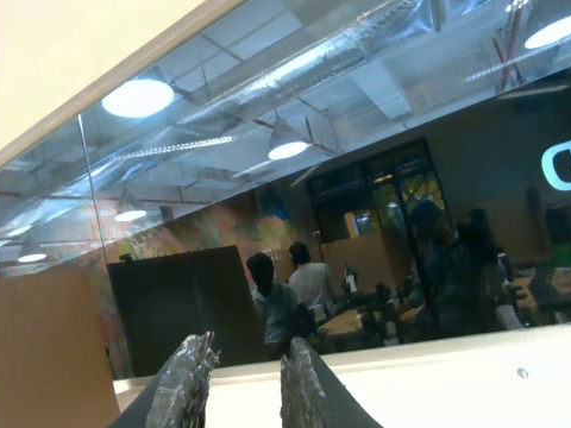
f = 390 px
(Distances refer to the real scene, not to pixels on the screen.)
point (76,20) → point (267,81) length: 633 millimeters
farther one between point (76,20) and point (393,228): point (76,20)
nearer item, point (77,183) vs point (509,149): point (509,149)
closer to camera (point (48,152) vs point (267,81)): point (267,81)
